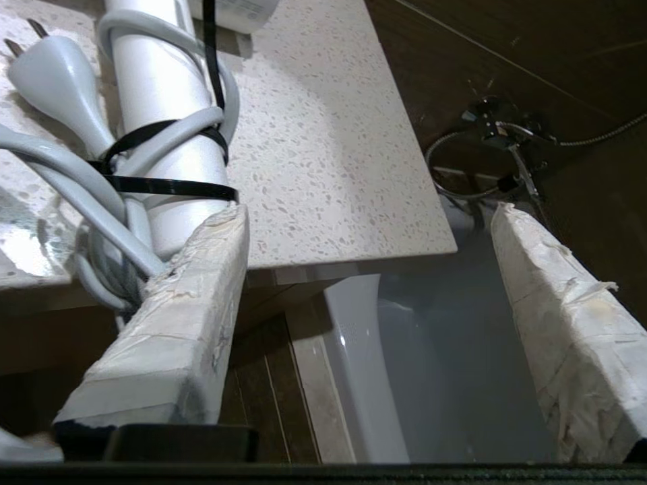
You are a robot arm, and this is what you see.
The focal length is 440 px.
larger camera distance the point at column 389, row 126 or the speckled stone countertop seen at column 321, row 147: the point at column 389, row 126
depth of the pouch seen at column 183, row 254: not in view
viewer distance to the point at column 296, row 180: 27.2 centimeters
